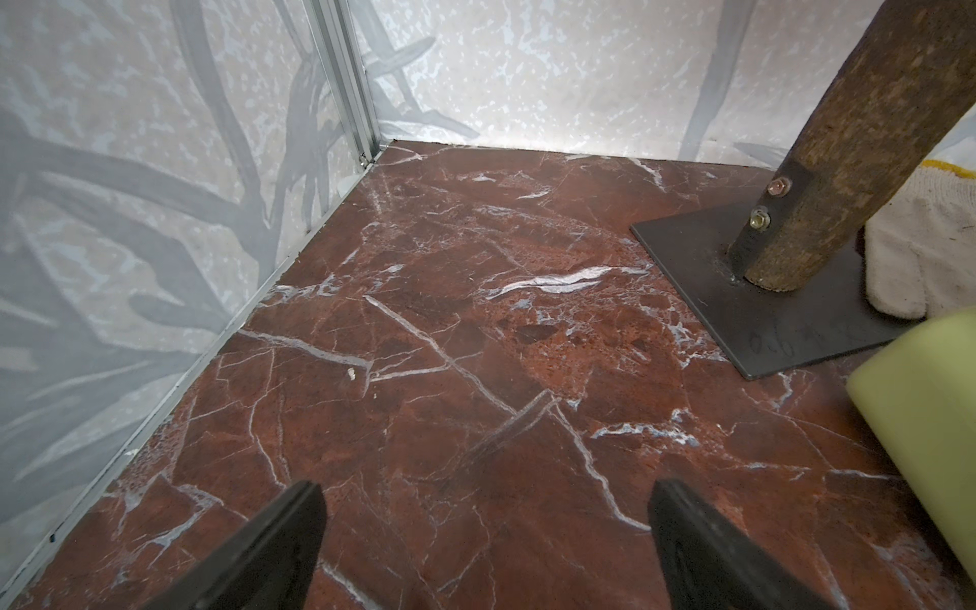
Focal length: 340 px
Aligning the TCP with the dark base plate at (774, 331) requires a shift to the right.
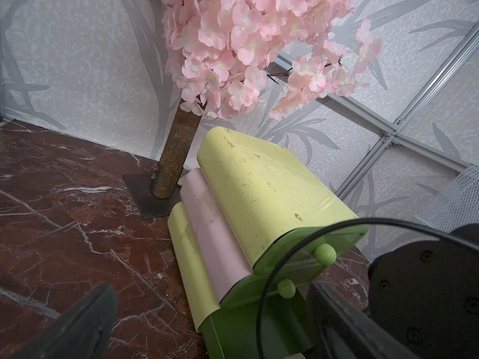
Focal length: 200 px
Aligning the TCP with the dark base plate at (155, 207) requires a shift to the left.
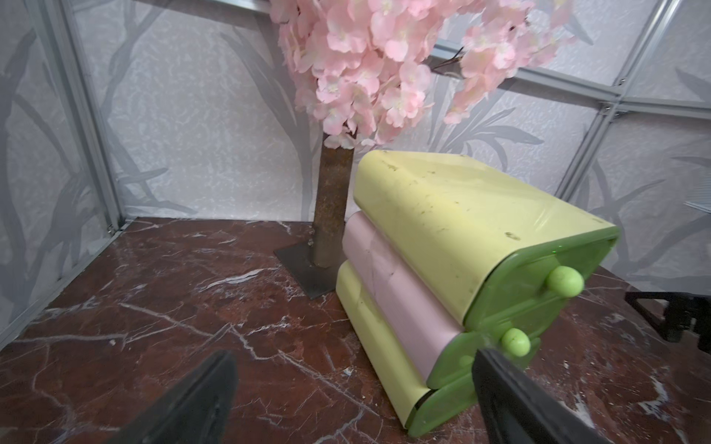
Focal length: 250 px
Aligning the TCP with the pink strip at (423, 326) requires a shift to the right.
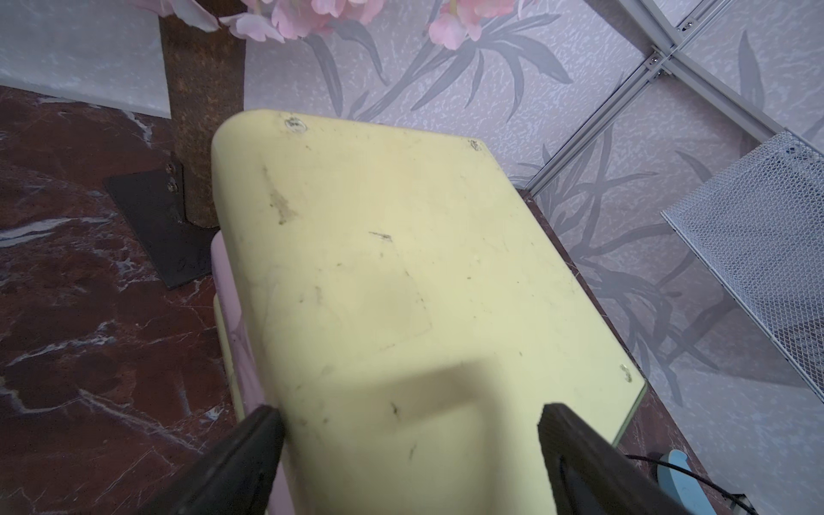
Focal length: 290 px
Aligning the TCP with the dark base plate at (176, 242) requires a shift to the left.
